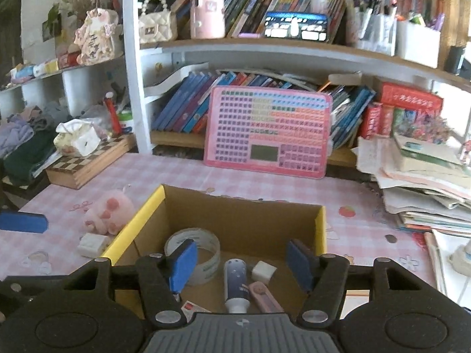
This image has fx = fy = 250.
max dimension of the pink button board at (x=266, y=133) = 317 mm
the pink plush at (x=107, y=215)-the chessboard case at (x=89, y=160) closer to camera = the pink plush
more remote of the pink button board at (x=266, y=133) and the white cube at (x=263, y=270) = the pink button board
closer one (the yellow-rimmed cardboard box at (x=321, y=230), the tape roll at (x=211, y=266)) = the yellow-rimmed cardboard box
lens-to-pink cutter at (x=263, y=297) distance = 314 mm
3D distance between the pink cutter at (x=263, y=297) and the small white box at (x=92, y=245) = 294 mm
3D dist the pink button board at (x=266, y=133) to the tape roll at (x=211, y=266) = 387 mm
